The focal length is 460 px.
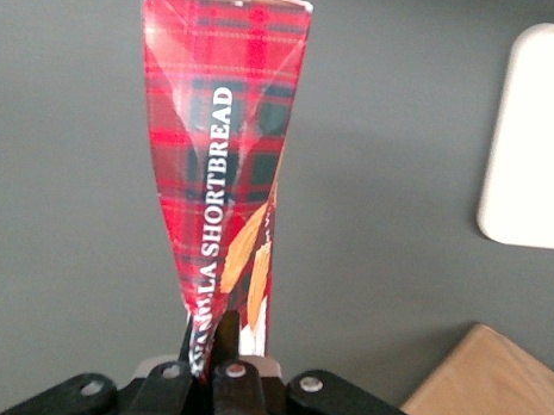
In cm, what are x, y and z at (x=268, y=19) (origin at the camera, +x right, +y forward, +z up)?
(-0.2, 10.4, 4.3)

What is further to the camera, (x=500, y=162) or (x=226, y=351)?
(x=500, y=162)

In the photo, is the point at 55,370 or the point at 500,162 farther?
the point at 55,370

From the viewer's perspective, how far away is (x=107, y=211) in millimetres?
610

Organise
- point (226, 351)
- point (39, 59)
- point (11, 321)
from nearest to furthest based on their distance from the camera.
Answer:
1. point (226, 351)
2. point (39, 59)
3. point (11, 321)

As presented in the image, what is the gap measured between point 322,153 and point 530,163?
0.838 feet

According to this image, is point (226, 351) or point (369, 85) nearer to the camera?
point (226, 351)

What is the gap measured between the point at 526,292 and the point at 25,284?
0.69 metres

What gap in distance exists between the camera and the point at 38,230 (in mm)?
619

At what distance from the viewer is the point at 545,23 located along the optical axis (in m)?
0.54

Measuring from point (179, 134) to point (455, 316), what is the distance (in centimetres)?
62.7

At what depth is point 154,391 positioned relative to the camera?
0.11m

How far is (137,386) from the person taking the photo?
4.59 inches

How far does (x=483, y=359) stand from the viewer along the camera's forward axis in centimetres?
62.8

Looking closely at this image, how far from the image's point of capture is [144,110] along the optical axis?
1.873 ft

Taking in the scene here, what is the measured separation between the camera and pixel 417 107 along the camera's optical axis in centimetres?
56.9

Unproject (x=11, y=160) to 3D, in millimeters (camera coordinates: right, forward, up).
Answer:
(-355, 590, 63)

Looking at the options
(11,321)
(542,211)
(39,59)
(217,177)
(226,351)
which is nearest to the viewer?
(217,177)

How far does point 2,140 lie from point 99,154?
0.13m

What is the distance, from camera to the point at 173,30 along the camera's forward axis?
4.09 inches

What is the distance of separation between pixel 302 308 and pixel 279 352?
7.7 cm

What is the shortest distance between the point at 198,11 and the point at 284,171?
0.49m

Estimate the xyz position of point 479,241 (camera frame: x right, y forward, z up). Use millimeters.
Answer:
(261, 619, -43)
